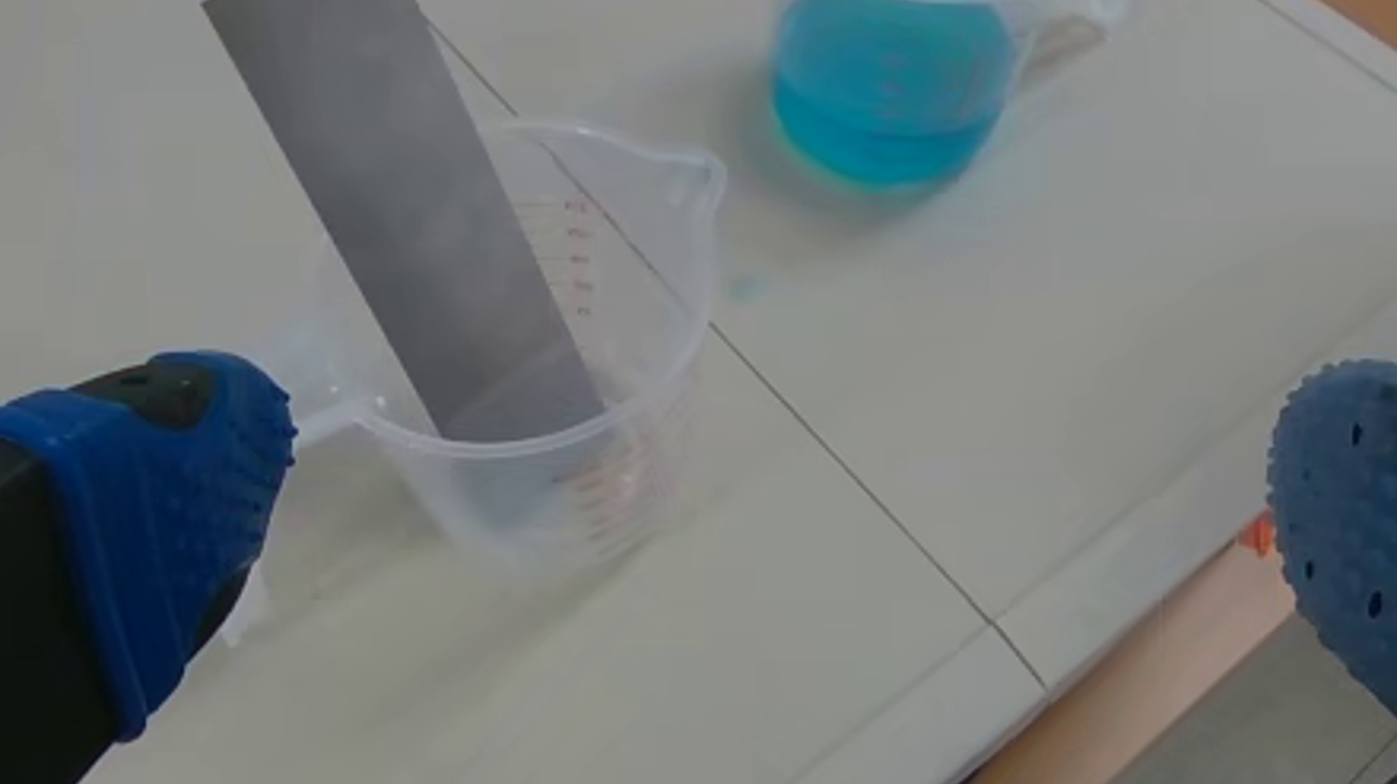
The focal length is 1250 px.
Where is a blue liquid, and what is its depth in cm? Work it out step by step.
Position in the image: (890, 84)
Edge pixels: (775, 67), (1000, 106)
Apparent size = sqrt((1000 - 775)**2 + (106 - 67)**2) = 228 px
Physical size ~ 7.0 cm
Distance from the camera = focal length * physical size / apparent size = 1250 * 7.0 / 228 = 38.4 cm
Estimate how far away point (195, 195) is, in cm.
39.9
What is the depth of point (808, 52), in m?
0.369
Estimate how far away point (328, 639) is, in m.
0.318
